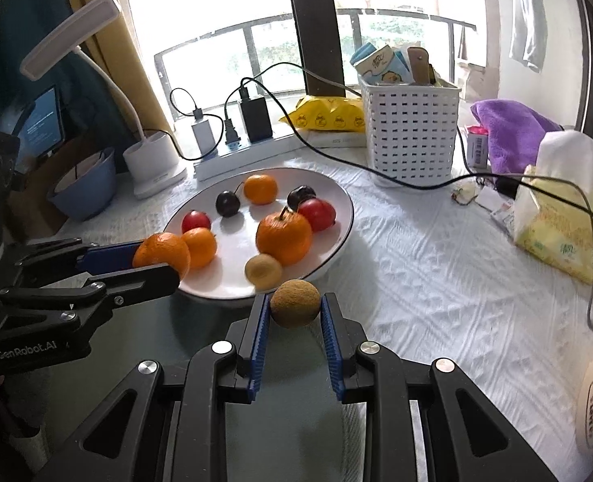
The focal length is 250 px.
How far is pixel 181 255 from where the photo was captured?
140mm

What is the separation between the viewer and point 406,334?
0.147 meters

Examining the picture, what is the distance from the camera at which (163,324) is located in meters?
0.179

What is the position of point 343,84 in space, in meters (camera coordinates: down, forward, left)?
(-0.271, 0.368, -0.083)

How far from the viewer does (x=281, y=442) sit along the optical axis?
110 mm

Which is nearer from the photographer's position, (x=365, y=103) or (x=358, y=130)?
(x=365, y=103)

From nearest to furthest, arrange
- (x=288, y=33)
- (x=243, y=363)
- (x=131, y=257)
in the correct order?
1. (x=243, y=363)
2. (x=131, y=257)
3. (x=288, y=33)

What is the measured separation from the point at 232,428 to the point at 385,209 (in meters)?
0.226

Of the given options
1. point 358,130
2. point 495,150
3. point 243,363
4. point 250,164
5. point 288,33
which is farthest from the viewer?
point 288,33

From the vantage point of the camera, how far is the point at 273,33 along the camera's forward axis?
51.63 inches

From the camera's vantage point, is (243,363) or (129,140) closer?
(243,363)

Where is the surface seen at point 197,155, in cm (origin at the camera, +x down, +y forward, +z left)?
(-13.7, 36.7, 16.1)

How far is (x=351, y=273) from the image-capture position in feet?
0.630

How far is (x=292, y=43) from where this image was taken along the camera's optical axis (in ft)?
4.497

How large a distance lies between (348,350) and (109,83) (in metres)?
0.421

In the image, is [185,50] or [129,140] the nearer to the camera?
[129,140]

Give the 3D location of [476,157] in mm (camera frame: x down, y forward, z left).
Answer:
(-107, 252, -235)

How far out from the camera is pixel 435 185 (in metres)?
0.244

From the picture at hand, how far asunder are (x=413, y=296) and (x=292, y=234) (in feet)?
0.328

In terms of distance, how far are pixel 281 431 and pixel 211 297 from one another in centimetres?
9.5

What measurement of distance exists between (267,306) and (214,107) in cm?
204.3

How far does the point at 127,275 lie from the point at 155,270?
0.055 ft

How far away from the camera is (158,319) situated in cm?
18.4
